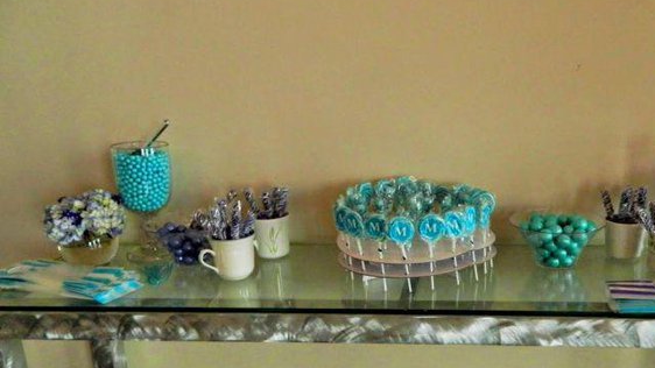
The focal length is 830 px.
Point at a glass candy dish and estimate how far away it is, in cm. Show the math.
Location: (143, 190)
Edges: (139, 141), (152, 261)
Size in the image = √((152 - 139)² + (261 - 141)²) = 121 px
Actual size ≈ 25.8 cm
Distance = focal length · actual size / size in the image = 830 · 25.8 / 121 = 177.0 cm
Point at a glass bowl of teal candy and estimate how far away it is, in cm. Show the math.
Location: (555, 235)
Edges: (512, 224), (586, 243)
Size in the image = √((586 - 512)² + (243 - 224)²) = 76 px
Actual size ≈ 15.5 cm
Distance = focal length · actual size / size in the image = 830 · 15.5 / 76 = 169.3 cm
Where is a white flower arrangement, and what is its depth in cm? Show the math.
Location: (84, 218)
Edges: (44, 226), (124, 210)
Size in the image = √((124 - 44)² + (226 - 210)²) = 82 px
Actual size ≈ 17.0 cm
Distance = focal length · actual size / size in the image = 830 · 17.0 / 82 = 172.1 cm
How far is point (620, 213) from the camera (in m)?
1.718
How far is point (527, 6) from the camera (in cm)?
170.1
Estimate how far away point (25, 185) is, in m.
1.903
